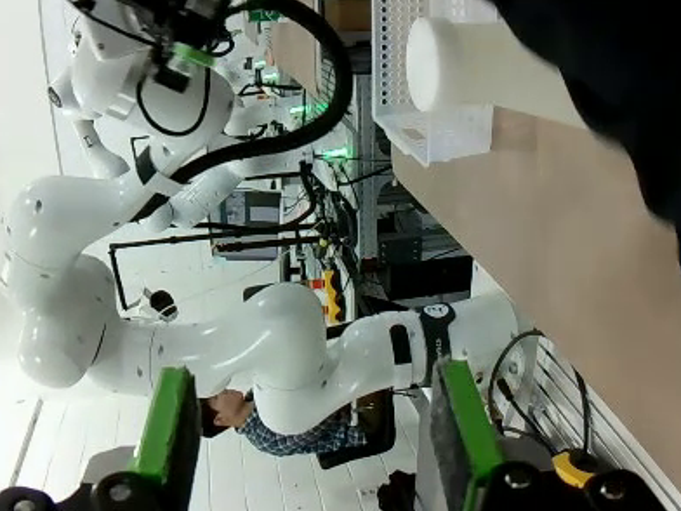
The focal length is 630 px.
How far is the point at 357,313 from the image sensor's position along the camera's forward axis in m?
2.056

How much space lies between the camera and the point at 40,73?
4274 millimetres

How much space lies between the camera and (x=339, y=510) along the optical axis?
3.063 meters

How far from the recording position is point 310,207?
2346 millimetres

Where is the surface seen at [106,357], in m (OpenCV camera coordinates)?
(-0.346, 0.154, 0.883)

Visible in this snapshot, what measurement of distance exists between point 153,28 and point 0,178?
479.4 centimetres

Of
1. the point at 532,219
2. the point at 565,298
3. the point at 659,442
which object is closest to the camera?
the point at 659,442

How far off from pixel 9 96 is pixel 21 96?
0.331 feet

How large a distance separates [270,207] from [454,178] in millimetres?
2140

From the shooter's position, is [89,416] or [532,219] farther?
[89,416]

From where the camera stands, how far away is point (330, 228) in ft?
7.466

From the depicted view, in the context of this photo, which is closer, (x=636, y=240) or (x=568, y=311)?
(x=636, y=240)

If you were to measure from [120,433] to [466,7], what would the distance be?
349.7 centimetres

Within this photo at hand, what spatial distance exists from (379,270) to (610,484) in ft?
7.983

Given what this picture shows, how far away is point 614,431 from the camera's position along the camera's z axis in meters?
0.683

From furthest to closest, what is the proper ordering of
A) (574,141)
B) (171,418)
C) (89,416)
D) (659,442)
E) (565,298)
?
(89,416), (565,298), (574,141), (659,442), (171,418)

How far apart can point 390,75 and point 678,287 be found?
0.493 metres

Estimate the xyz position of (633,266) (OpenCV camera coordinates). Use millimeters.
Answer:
(215, 10, 427)

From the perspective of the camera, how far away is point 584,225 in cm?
48.7

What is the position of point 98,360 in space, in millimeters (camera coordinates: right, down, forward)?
(-359, 160, 879)

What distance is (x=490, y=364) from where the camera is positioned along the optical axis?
88.7 centimetres

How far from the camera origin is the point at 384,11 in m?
0.736

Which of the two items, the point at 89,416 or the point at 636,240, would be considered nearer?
the point at 636,240
